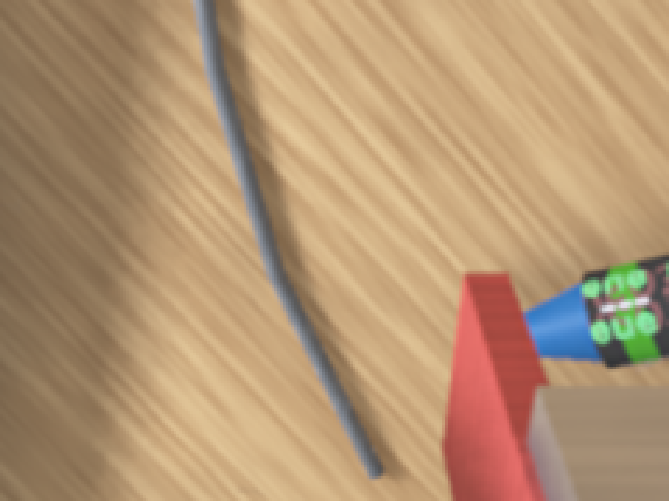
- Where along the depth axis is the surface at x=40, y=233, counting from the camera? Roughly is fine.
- approximately 0.23 metres
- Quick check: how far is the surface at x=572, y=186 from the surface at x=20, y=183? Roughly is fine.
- approximately 0.11 metres
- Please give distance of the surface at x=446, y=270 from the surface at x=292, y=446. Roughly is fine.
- approximately 0.06 metres
